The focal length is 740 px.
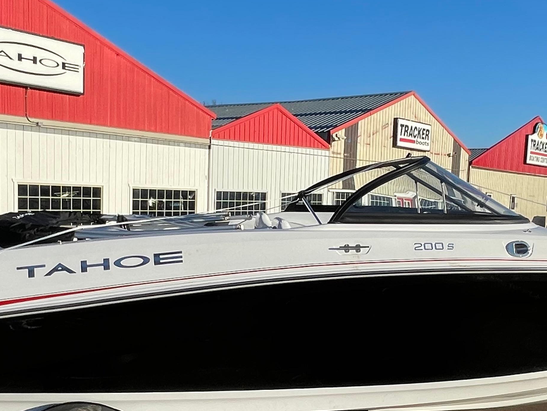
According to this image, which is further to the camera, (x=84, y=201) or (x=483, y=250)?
(x=84, y=201)

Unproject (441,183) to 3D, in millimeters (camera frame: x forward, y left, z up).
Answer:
(3977, -887, 107)

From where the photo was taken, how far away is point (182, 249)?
325 cm

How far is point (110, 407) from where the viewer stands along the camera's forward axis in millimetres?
3269

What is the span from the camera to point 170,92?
16.2m

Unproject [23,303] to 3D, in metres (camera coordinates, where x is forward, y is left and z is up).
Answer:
(3.11, 1.08, -0.42)

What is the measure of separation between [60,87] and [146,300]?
11.7m

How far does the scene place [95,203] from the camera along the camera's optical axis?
586 inches

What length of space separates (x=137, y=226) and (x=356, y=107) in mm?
21180

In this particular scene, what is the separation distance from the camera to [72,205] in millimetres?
14479

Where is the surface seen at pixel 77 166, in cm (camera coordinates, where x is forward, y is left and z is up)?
(1455, 385, 75)

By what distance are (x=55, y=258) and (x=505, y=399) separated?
7.91ft

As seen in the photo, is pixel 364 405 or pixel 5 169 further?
pixel 5 169

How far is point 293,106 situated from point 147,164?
43.8 feet

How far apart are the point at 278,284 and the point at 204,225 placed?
1132 millimetres

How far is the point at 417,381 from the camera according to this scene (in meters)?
3.59

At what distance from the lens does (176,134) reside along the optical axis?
16.4 m

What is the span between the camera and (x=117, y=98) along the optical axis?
15.2m

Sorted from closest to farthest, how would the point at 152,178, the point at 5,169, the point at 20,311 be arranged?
the point at 20,311
the point at 5,169
the point at 152,178

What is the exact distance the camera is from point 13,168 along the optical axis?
13497 mm

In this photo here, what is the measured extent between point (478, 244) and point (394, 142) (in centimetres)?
2129

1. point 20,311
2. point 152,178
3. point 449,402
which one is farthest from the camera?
point 152,178

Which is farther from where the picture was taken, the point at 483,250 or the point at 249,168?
the point at 249,168
